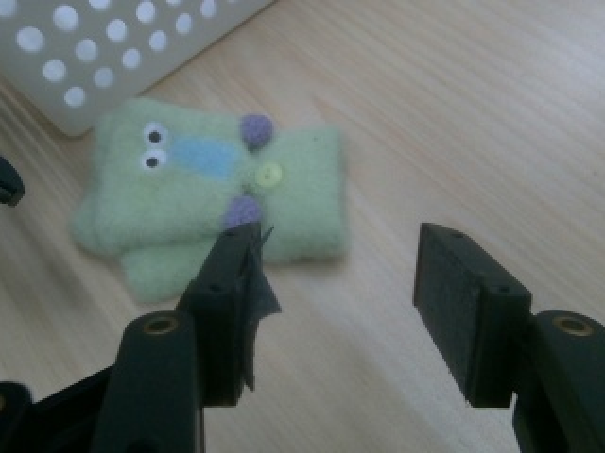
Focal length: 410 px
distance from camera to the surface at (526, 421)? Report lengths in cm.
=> 6.6 centimeters.
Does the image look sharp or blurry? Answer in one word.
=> Blurry
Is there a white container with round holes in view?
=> Yes, at the top left.
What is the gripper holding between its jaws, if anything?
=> The gripper is holding nothing between its open jaws.
